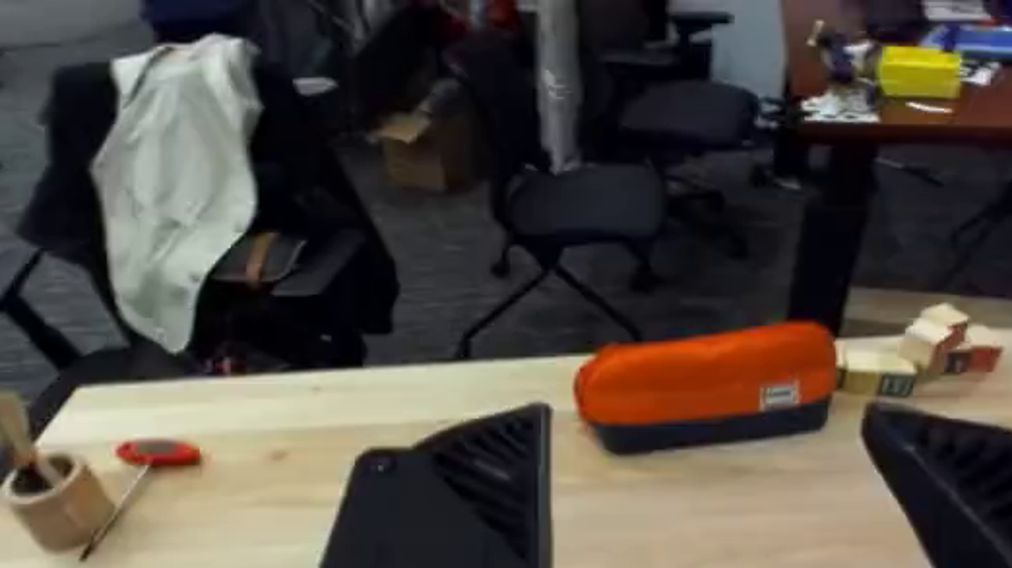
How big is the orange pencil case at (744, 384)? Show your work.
Physical span ≈ 23.0 cm
Endpoints: (579, 405), (834, 373)
Span in pixels = √((834 - 579)² + (405 - 373)²) = 257 px
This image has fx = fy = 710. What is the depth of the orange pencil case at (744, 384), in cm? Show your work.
Depth = focal length × physical span / span in pixels = 710 × 23.0 / 257 = 63.5 cm
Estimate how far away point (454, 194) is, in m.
2.803
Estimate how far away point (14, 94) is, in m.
4.014
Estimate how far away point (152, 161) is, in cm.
120.7
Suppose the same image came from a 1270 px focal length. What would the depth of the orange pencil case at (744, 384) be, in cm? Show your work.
Depth = focal length × physical span / span in pixels = 1270 × 23.0 / 257 = 113.7 cm
